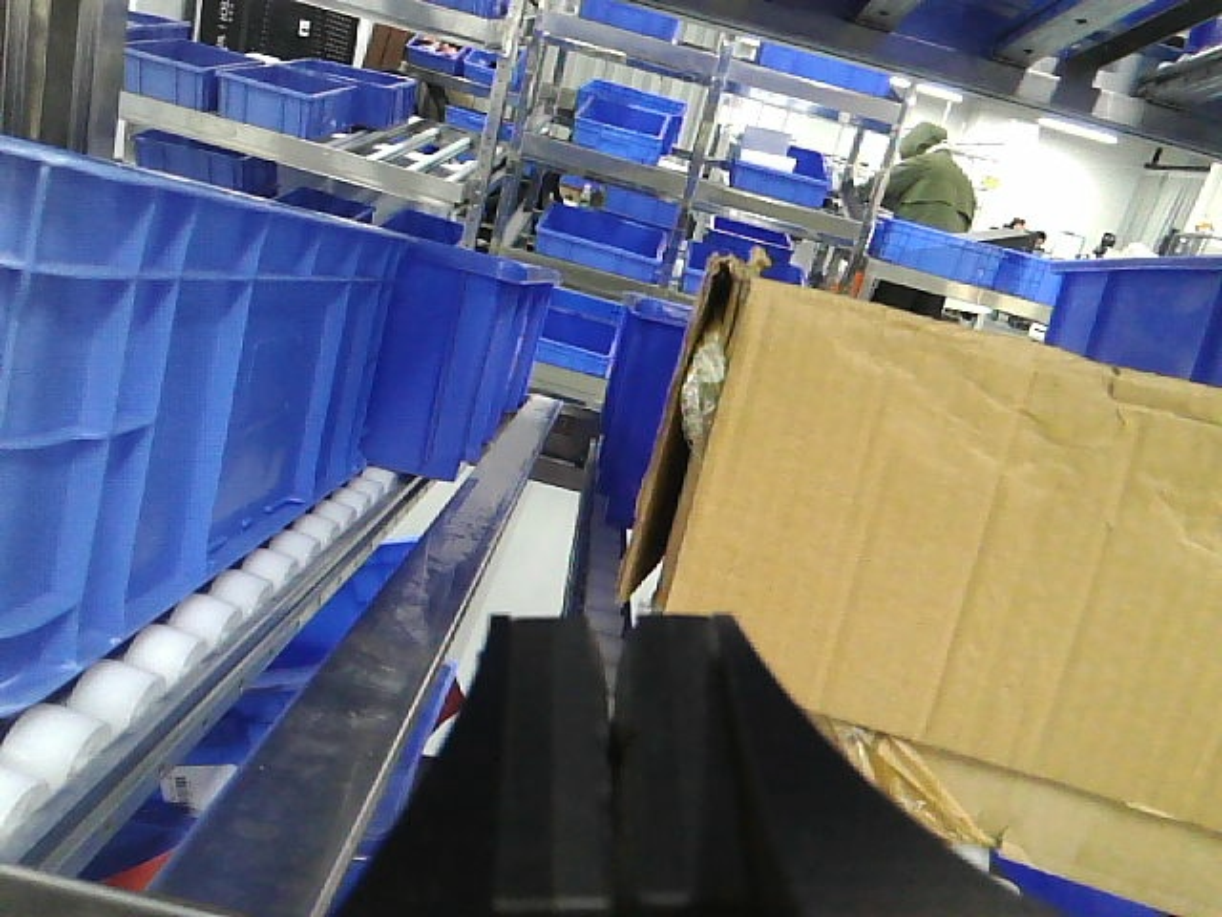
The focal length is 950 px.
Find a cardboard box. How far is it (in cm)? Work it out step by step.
Location: (936, 554)
Edge pixels: (930, 747), (1030, 343)
Span in pixels = √((1030 − 930)² + (747 − 343)²) = 416 px
True span ≈ 15.3 cm
Depth = focal length × true span ÷ span in pixels = 950 × 15.3 ÷ 416 = 34.9 cm
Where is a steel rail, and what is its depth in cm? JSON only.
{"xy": [401, 650], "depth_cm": 35.2}
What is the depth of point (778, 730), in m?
0.087
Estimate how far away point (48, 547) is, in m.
0.284
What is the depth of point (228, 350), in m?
0.369
